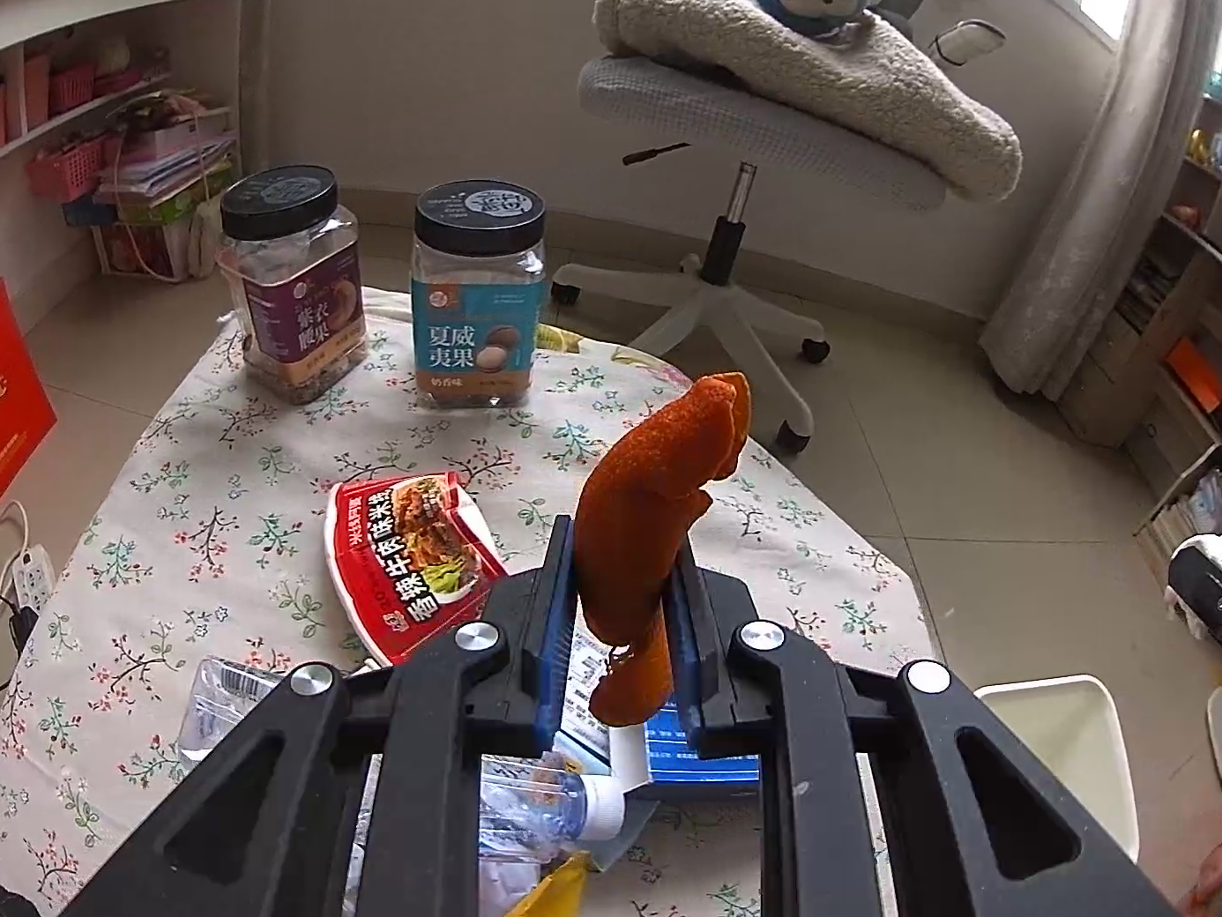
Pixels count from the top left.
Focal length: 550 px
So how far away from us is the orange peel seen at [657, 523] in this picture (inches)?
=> 3.6in.
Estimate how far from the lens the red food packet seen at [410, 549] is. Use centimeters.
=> Somewhere near 26.6cm.
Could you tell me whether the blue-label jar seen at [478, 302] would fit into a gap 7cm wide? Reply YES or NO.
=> NO
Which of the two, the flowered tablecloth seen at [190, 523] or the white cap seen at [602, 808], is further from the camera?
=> That's the flowered tablecloth.
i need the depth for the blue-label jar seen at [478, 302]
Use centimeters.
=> The blue-label jar seen at [478, 302] sits about 35.7cm away.
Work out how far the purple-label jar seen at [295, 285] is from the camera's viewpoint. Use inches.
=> Roughly 12.8in.
